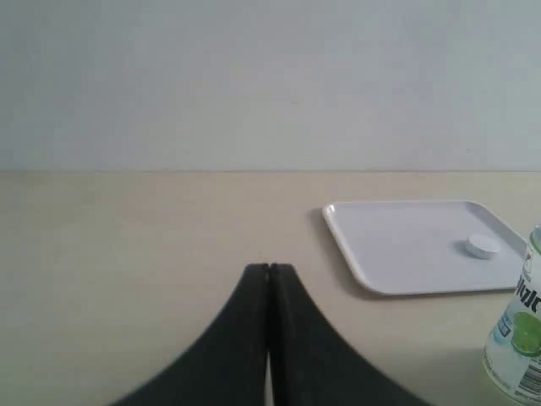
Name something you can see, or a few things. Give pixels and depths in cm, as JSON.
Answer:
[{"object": "bottle", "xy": [523, 339], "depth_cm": 33.4}, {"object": "tray", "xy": [389, 255], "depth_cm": 52.1}, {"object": "cap", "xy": [482, 245], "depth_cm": 53.4}]

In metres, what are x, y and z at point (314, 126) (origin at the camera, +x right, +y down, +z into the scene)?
(0.075, -0.094, 0.678)

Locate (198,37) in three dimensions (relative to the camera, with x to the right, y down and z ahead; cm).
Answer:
(-10.0, -20.6, 58.8)

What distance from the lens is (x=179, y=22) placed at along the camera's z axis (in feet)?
1.888

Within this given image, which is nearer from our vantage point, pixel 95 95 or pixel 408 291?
pixel 408 291

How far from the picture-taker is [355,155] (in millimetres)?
714

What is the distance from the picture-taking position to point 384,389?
0.062 m

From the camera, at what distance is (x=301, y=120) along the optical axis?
2.198 feet

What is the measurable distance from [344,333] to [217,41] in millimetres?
421

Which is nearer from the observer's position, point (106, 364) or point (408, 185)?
point (106, 364)

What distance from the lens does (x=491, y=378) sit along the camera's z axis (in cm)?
36.4

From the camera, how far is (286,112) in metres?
0.660

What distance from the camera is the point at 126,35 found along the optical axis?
0.575 meters

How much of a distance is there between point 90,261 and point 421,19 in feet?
1.819

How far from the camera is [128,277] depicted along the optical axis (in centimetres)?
45.9

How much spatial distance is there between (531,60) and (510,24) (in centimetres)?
7.6

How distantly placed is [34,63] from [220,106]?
26.0 centimetres
